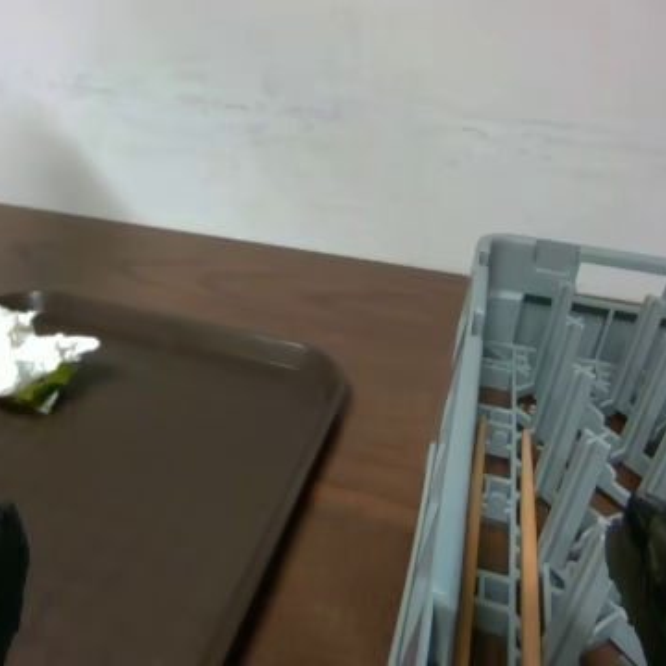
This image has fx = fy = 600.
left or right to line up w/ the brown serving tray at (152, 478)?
Left
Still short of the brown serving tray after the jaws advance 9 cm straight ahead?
Yep
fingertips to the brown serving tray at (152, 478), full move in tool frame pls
Left: 8.9 cm; down: 14.4 cm; forward: 19.9 cm
